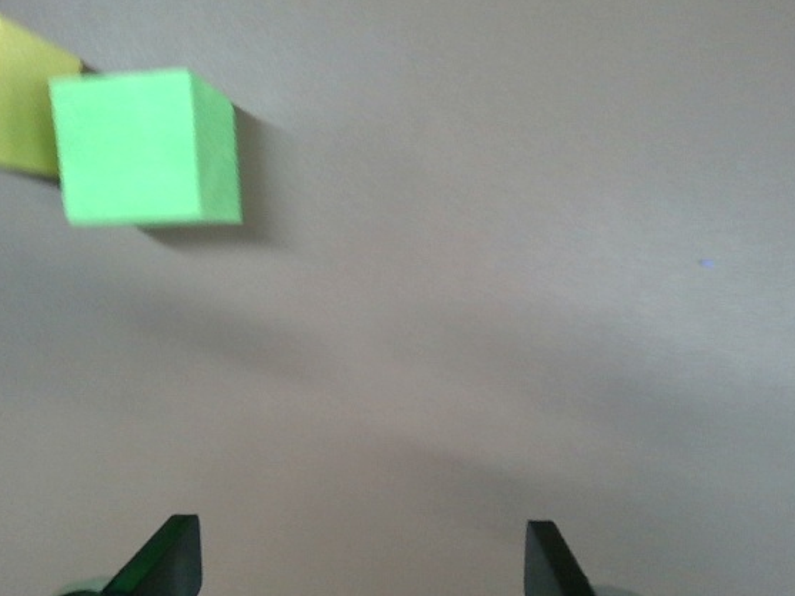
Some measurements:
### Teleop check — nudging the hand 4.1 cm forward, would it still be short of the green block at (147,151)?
yes

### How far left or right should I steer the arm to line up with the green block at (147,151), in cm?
Approximately 9.6 cm left.

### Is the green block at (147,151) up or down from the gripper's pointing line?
It's up in the gripper's frame.

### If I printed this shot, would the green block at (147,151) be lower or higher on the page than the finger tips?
In the shot, the green block at (147,151) appears higher than the finger tips.

